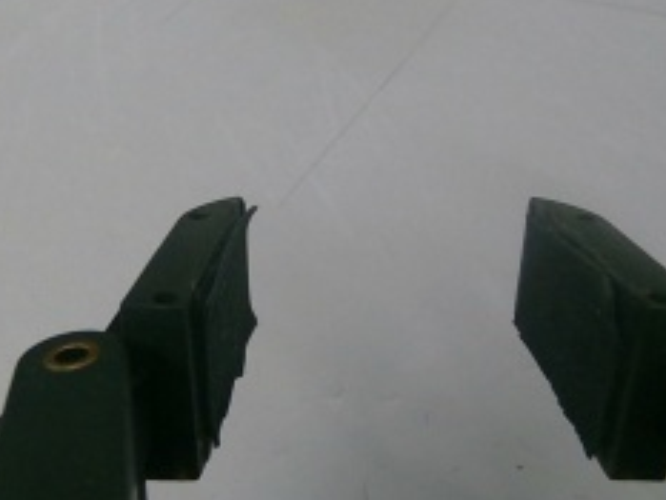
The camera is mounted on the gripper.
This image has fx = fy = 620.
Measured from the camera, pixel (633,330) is 72 mm away.
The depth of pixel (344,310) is 173 mm.
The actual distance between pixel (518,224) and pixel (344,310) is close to 56 mm.
